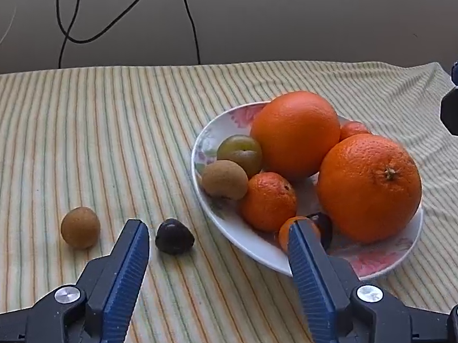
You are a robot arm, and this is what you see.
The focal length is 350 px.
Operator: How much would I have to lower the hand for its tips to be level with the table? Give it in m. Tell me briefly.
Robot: The tool tip's height over the table is 0.084 m.
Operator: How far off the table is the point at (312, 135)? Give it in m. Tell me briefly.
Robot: The point at (312, 135) is 0.054 m above the table.
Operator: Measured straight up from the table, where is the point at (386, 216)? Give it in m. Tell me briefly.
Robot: Relative to the table, the height of the point at (386, 216) is 0.048 m.
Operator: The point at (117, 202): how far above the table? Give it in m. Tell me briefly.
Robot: The point at (117, 202) is 0.000 m above the table.
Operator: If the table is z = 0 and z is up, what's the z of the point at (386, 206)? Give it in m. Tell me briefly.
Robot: Relative to the table, the height of the point at (386, 206) is 0.054 m.
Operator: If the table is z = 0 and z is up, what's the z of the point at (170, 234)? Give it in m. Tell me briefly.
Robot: Relative to the table, the height of the point at (170, 234) is 0.015 m.
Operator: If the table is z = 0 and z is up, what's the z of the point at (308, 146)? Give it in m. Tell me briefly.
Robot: The point at (308, 146) is 0.048 m above the table.
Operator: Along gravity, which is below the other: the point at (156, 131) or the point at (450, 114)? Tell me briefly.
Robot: Of the point at (156, 131) and the point at (450, 114), the point at (156, 131) is lower.
